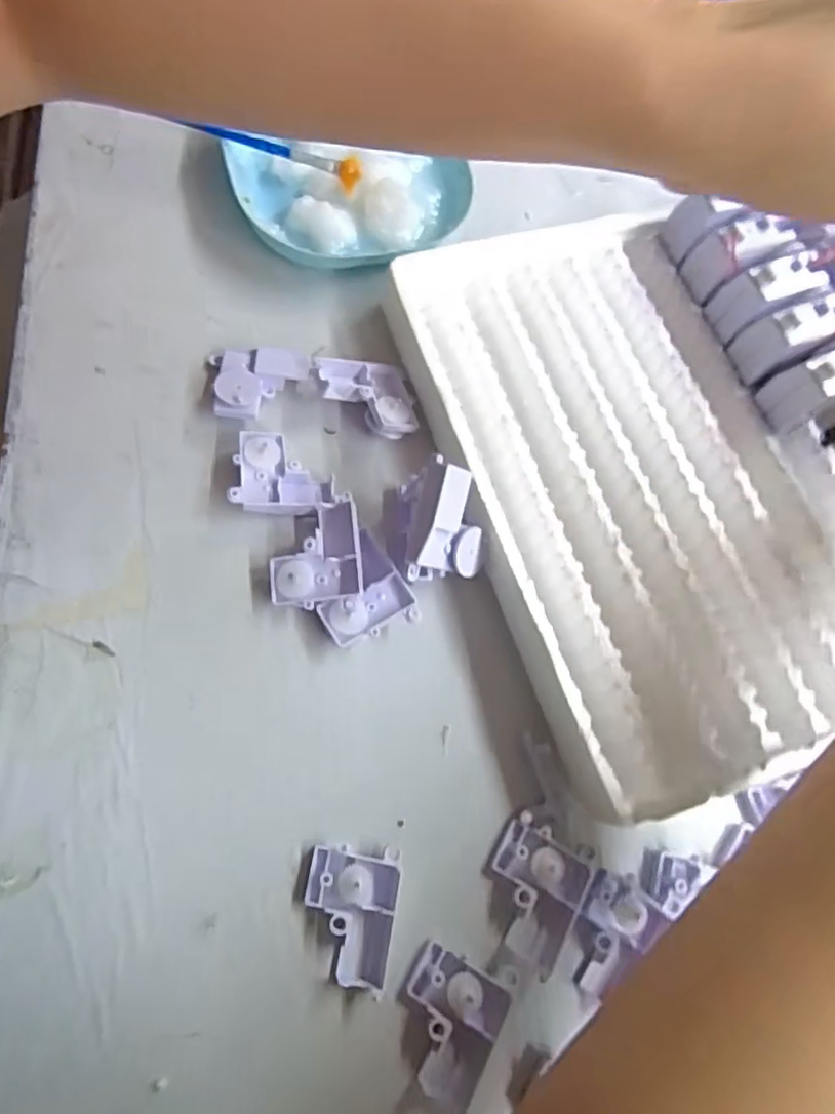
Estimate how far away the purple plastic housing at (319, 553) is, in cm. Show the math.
Edge pixels: (318, 502), (317, 606)
True size ≈ 4.8 cm
Apparent size = √((318 - 317)² + (606 - 502)²) = 104 px
Focal length ≈ 640 px
Distance = focal length · true size / apparent size = 640 · 4.8 / 104 = 29.5 cm
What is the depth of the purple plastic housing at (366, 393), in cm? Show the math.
Edge pixels: (312, 358), (418, 429)
True size ≈ 6.4 cm
Apparent size = √((418 - 312)² + (429 - 358)²) = 128 px
Distance = focal length · true size / apparent size = 640 · 6.4 / 128 = 32.0 cm
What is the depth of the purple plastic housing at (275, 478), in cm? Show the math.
Edge pixels: (226, 498), (336, 498)
True size ≈ 5.2 cm
Apparent size = 336 - 226 = 110 px
Distance = focal length · true size / apparent size = 640 · 5.2 / 110 = 30.3 cm
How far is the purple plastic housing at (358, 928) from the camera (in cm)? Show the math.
Edge pixels: (359, 852), (338, 987)
True size ≈ 5.3 cm
Apparent size = √((359 - 338)² + (987 - 852)²) = 137 px
Distance = focal length · true size / apparent size = 640 · 5.3 / 137 = 24.8 cm
